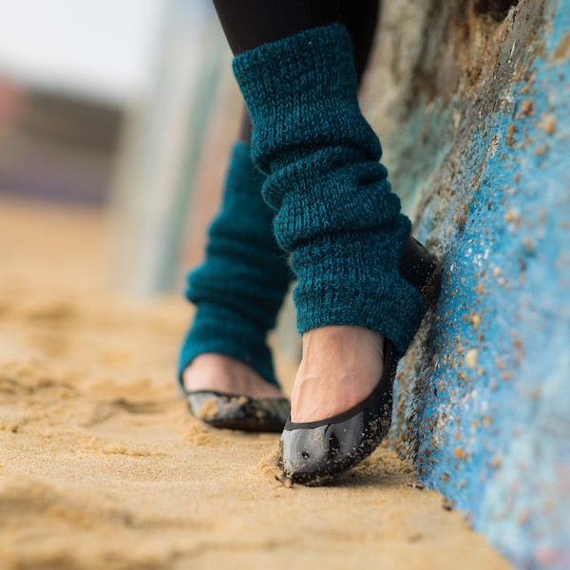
Q: How long is the black ballet flat shoe at x=361, y=419 in reality?
A: Roughly 9.1 in.
Q: How much is the width of the black ballet flat shoe at x=361, y=419?
A: Roughly 3.6 in.
Q: Find the distance between the black ballet flat shoe at x=361, y=419 and the camera.
A: Roughly 33.1 in.
